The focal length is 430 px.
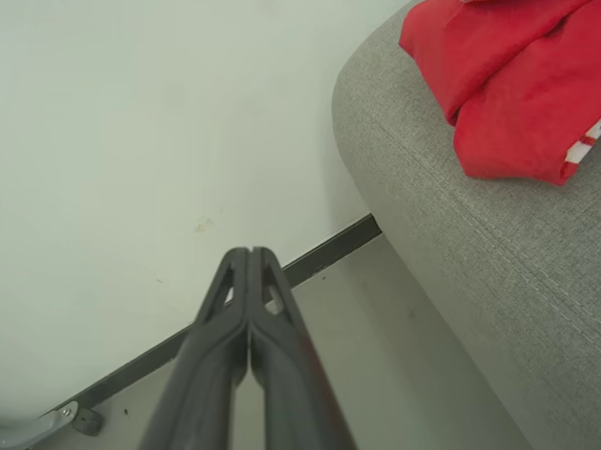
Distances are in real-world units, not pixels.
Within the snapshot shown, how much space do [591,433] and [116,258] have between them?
623 millimetres

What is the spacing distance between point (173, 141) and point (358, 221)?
319mm

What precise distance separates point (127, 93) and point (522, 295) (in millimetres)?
480

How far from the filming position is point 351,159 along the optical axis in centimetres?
44.1

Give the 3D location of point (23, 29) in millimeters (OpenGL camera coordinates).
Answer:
(-304, 216, -452)

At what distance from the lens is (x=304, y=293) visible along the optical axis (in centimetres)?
74.2

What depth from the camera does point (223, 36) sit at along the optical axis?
505 mm

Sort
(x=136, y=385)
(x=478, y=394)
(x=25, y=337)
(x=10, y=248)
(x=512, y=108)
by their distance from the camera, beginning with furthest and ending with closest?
(x=136, y=385), (x=25, y=337), (x=10, y=248), (x=478, y=394), (x=512, y=108)

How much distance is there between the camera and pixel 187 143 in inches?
22.40

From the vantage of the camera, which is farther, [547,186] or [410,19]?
[410,19]

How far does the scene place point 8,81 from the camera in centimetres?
47.6

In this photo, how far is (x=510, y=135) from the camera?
0.214 meters

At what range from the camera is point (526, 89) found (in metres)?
0.206

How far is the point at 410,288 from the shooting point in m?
0.639

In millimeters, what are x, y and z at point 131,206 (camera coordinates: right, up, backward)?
(-244, 28, -603)

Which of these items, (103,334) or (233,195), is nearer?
(233,195)

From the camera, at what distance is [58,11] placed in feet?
1.479

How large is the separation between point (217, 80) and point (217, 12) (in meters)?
0.075

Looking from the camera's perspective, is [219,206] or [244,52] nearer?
[244,52]

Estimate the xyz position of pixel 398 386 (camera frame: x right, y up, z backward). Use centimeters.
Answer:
(12.7, -20.9, -55.2)

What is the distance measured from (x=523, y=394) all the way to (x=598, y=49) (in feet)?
0.578

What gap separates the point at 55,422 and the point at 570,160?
921mm

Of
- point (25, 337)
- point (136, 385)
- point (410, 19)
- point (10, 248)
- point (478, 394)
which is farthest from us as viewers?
point (136, 385)
